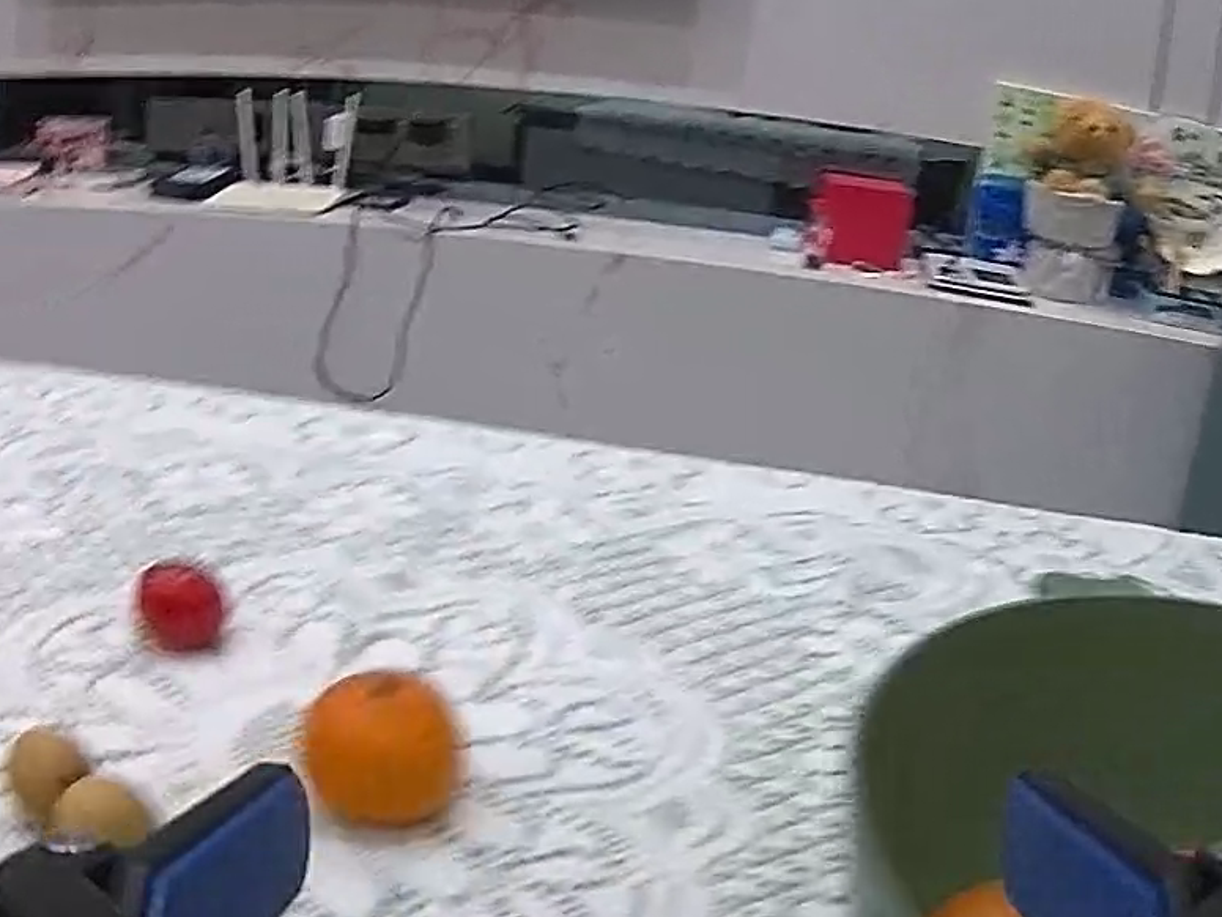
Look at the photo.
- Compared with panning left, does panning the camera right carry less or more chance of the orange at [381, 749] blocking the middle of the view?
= less
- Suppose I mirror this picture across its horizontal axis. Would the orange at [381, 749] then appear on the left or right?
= left
